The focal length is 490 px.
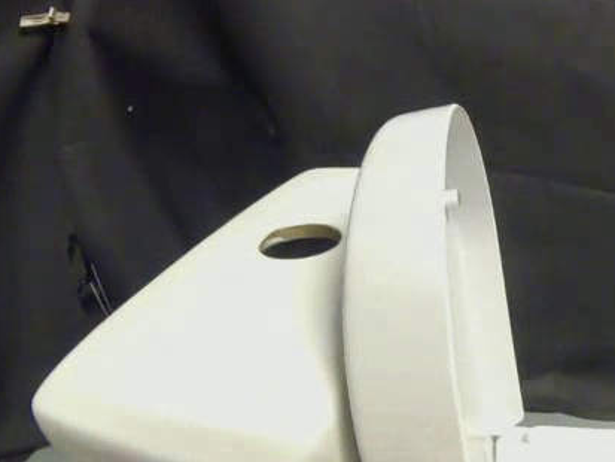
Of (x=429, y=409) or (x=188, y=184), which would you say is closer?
(x=429, y=409)

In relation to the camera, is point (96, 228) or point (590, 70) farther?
point (96, 228)

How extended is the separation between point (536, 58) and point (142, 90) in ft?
2.32

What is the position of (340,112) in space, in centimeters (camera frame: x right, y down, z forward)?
(4.2, -22.1, 78.6)

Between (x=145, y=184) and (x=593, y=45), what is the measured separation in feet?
2.86

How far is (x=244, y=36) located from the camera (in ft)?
2.55

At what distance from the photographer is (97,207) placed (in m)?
1.01

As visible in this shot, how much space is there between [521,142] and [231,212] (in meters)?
0.56

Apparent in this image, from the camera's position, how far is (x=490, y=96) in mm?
702

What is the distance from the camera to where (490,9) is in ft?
2.13

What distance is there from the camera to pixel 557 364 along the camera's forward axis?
0.90m

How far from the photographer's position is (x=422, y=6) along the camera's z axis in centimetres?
68.0

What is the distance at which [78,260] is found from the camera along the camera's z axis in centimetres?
109.8

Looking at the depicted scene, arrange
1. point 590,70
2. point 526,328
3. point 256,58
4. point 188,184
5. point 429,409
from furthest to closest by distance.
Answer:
point 188,184 → point 526,328 → point 256,58 → point 590,70 → point 429,409

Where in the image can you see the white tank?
(207, 376)

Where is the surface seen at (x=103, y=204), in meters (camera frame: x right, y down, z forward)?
(-0.459, -0.077, 1.008)

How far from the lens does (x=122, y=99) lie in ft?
2.97

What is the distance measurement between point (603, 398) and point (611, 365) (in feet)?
0.37
